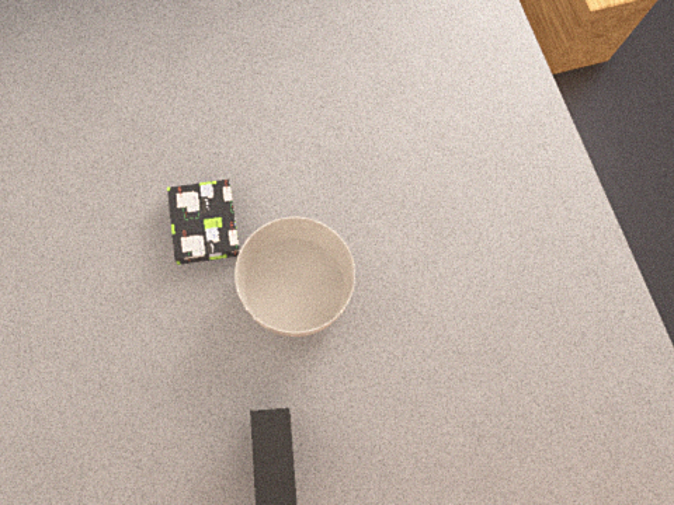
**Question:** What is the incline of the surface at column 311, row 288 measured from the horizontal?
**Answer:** approximately 0 deg

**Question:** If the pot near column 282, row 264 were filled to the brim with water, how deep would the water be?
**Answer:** approximately 0.06 m

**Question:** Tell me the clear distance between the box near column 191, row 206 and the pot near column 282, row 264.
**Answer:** approximately 0.01 m

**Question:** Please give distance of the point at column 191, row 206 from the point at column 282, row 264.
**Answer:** approximately 0.13 m

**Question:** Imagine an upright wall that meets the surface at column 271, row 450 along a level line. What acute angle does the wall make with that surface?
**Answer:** approximately 90 deg

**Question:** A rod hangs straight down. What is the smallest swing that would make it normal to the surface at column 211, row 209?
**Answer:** approximately 0 deg

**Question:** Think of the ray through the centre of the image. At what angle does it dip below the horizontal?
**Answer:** approximately 72 deg

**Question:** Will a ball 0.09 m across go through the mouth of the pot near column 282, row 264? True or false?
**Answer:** true

